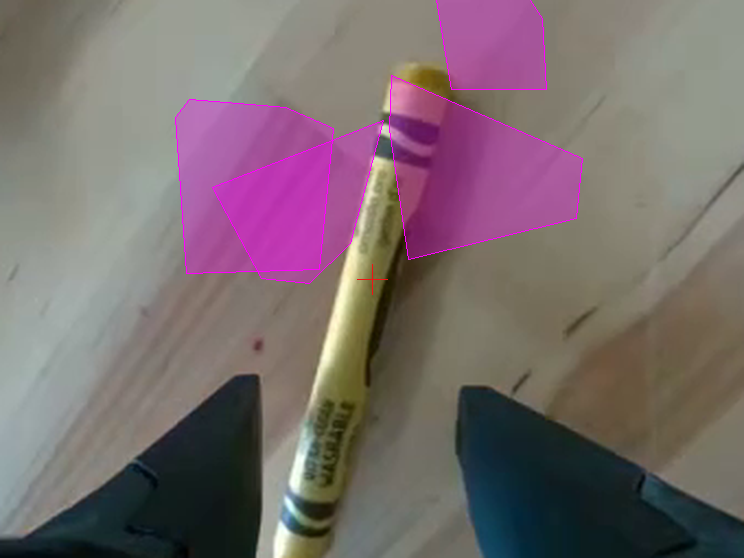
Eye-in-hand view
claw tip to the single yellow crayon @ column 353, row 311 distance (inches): 0.6
